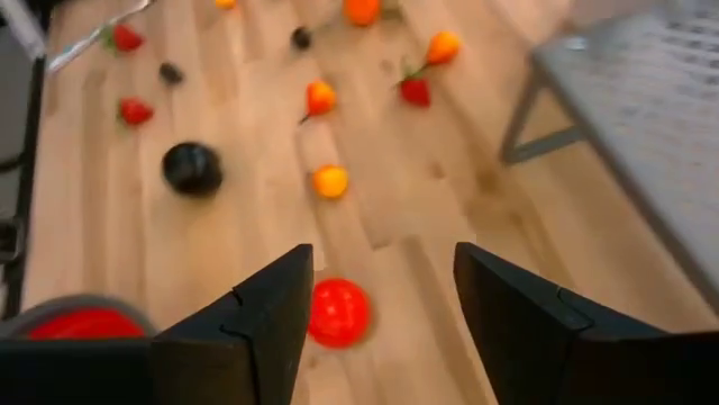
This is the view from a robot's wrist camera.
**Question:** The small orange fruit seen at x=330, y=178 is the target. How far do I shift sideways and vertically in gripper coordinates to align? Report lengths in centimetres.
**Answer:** Move 3.6 centimetres to the left and 4.5 centimetres down.

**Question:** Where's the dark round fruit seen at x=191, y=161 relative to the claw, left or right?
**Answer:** Should be left.

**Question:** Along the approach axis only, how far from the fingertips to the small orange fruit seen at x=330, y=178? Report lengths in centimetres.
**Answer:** Estimated 23.1 centimetres.

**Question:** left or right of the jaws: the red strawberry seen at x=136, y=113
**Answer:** Looks like left.

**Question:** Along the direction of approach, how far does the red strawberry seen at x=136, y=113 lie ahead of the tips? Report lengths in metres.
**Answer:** 0.345 metres in the pointing direction.

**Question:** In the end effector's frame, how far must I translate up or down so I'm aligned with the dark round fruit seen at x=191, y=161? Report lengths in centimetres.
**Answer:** The gripper's vertical error to the dark round fruit seen at x=191, y=161, expressed in its own frame, is 3.3 centimetres down.

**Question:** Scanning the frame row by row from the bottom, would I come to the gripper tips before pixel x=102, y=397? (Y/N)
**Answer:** N.

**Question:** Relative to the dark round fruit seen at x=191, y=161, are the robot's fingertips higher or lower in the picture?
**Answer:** In the picture, the robot's fingertips appear lower than the dark round fruit seen at x=191, y=161.

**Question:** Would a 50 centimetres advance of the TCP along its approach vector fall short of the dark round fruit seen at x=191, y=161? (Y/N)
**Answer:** N.

